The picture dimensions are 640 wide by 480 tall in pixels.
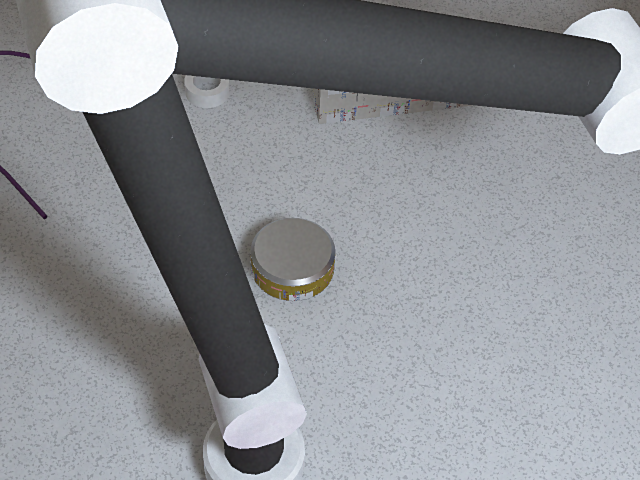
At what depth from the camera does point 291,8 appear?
58.4cm

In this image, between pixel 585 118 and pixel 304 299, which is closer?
pixel 585 118

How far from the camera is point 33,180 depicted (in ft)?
3.907

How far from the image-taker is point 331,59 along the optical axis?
60.2 cm

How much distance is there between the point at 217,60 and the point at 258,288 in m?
0.565

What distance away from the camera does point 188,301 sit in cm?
72.8

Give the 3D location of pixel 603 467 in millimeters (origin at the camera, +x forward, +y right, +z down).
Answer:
(1007, 258, 207)

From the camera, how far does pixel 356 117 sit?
4.126 feet

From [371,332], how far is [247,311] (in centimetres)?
34.0

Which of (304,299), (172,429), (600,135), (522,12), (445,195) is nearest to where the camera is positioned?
(600,135)

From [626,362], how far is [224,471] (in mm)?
408

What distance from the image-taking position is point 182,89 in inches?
50.45

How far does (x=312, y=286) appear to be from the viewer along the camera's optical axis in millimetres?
1090

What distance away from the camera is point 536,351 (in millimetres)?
1080

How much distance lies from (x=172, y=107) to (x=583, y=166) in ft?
2.422

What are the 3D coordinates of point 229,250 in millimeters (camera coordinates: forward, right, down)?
(710, -58, 7)

